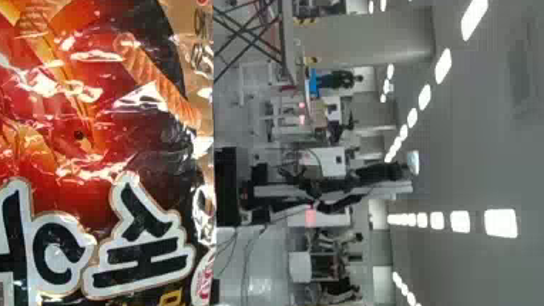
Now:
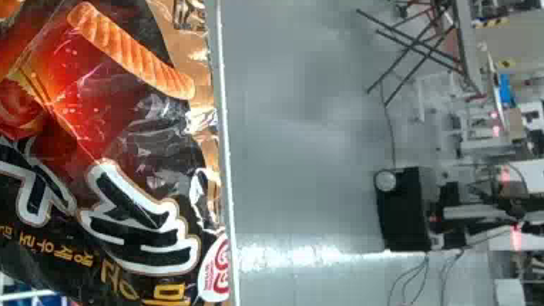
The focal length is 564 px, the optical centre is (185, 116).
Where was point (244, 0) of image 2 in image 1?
out of view
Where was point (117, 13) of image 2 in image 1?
moved
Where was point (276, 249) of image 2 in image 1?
hidden
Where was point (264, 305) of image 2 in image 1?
hidden
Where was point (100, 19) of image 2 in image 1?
moved
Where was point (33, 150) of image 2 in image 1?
moved
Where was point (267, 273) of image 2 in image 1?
hidden
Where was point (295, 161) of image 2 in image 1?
hidden
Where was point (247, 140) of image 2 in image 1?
hidden
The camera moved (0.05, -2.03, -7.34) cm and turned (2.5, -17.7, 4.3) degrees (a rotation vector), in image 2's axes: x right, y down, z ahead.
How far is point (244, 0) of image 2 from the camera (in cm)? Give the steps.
In image 1: out of view, so can't triangulate
Depth ≈ 298.2 cm
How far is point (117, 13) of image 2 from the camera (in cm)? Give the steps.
In image 1: it moved, so can't triangulate
Depth ≈ 17.2 cm
